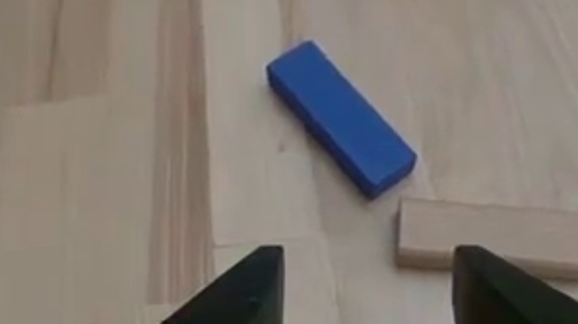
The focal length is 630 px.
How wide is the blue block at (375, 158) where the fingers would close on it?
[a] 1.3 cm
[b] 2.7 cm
b
